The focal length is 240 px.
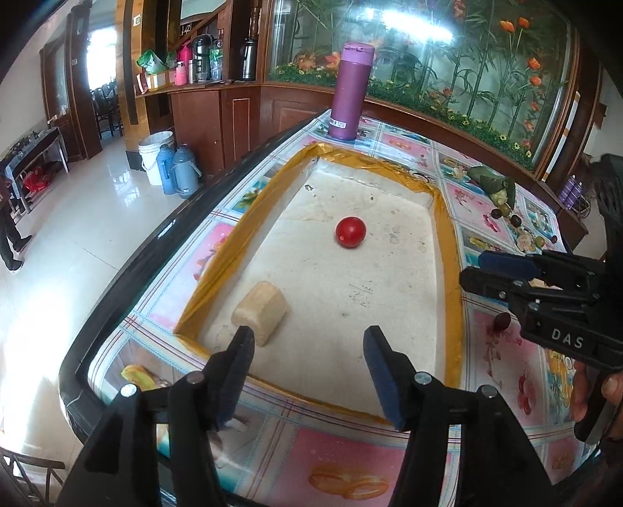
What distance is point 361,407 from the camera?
5.66 inches

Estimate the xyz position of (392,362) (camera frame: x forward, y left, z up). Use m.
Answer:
(0.084, -0.033, -0.037)

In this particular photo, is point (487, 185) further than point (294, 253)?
Yes

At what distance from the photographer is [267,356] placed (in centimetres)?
16.1

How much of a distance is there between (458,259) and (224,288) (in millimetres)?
207

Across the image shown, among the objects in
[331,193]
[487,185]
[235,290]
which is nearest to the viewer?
[235,290]

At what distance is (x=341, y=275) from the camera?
21.6 cm

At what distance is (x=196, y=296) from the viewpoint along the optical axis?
13.9 cm

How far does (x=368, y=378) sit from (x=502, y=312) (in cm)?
19.5

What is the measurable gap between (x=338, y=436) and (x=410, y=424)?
0.091 metres

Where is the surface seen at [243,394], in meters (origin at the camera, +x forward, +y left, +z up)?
(0.140, 0.043, -0.084)

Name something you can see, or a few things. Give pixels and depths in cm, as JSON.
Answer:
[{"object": "tray", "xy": [452, 273], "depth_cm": 19.6}, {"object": "beige block", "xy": [260, 312], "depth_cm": 15.1}, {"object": "red tomato", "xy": [351, 231], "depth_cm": 22.7}]

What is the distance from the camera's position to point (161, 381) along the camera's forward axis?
0.432 ft

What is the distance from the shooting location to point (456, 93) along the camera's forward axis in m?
0.855

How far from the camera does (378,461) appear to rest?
116 millimetres

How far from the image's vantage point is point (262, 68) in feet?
3.288

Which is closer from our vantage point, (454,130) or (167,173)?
(454,130)

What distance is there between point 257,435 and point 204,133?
160.3cm
